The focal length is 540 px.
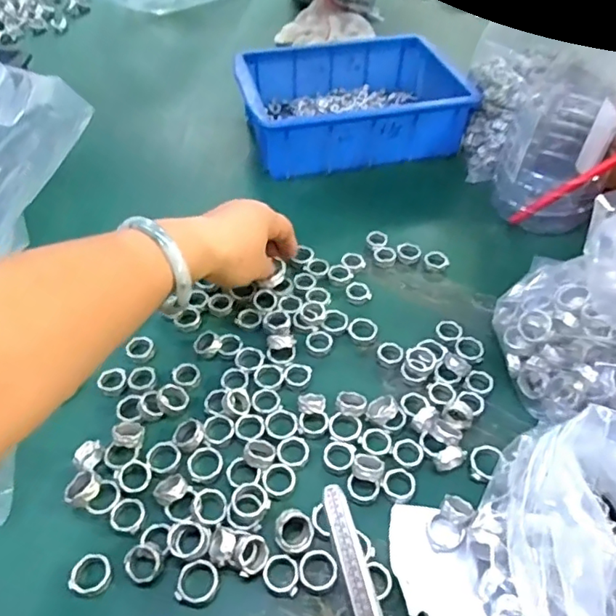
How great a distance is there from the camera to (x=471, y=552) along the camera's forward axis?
32.0 cm

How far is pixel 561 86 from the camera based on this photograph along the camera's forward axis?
1.869ft

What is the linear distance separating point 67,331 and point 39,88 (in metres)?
0.30

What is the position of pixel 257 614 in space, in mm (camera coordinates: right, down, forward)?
(-28, 171, 303)

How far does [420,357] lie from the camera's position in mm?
412

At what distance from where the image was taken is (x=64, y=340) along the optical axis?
0.844 feet

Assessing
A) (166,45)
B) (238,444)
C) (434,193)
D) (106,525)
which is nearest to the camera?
(106,525)

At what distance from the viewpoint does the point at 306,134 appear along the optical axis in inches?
21.86

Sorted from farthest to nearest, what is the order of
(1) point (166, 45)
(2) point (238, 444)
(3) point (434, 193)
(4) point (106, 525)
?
(1) point (166, 45), (3) point (434, 193), (2) point (238, 444), (4) point (106, 525)

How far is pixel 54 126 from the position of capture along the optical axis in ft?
1.57

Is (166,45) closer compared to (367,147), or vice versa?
(367,147)

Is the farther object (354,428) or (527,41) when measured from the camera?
(527,41)

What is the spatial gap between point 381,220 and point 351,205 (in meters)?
0.04

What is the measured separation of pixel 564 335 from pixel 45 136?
0.45m

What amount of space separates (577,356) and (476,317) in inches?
3.52

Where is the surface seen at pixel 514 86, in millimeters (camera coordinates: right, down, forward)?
(213, -228, 559)

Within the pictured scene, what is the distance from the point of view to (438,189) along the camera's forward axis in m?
0.58

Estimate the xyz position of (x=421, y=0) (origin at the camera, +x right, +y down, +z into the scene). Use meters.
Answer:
(0.203, -0.548, 0.967)

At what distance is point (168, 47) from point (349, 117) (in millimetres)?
419

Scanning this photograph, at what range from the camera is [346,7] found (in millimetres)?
852

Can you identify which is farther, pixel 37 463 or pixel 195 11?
pixel 195 11

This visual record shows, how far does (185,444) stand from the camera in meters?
0.36

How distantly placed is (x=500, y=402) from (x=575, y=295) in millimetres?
94
